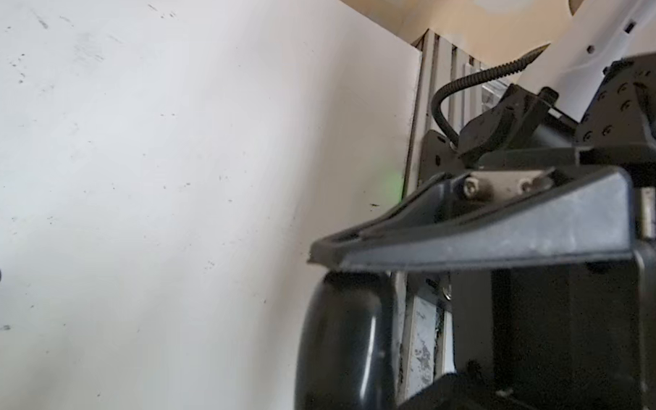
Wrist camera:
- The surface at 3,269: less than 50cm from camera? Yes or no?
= Yes
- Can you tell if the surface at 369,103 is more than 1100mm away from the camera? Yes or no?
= No
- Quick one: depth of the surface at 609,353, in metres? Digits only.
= 0.122
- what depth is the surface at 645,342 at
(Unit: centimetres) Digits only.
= 11.6
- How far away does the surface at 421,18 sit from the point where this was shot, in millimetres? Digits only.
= 675
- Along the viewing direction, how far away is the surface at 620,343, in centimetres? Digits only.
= 12.0
